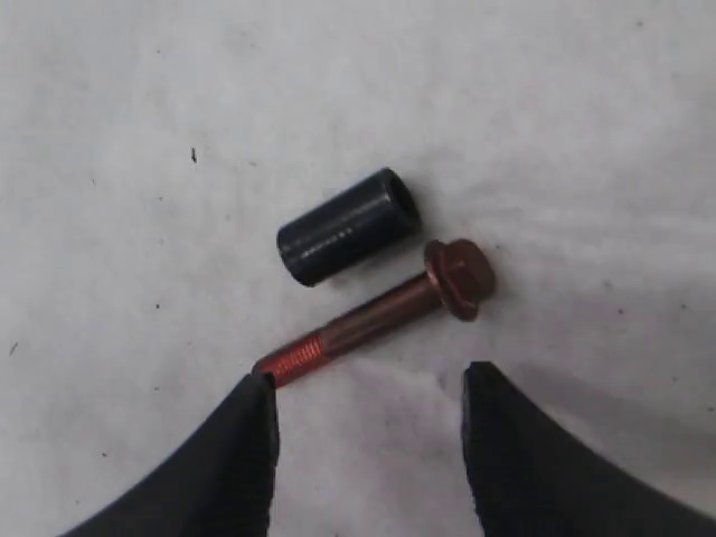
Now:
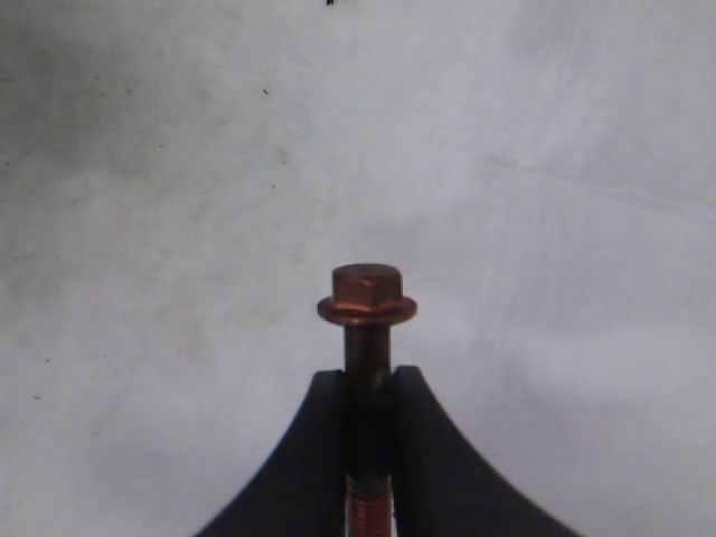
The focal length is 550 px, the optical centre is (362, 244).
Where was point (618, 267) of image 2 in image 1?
out of view
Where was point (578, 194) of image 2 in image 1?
out of view
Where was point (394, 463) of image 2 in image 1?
on the gripper
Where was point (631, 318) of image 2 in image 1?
out of view
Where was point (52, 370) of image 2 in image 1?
out of view
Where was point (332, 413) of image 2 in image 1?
on the gripper
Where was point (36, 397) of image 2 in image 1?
out of view
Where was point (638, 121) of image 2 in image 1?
out of view
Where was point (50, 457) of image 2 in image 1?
out of view
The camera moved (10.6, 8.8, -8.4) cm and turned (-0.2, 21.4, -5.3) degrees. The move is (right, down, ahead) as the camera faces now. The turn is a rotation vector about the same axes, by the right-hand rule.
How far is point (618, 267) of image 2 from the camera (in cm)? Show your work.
In image 1: out of view, so can't triangulate
Depth ≈ 22.0 cm
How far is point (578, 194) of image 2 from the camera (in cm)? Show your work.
In image 1: out of view, so can't triangulate
Depth ≈ 21.9 cm
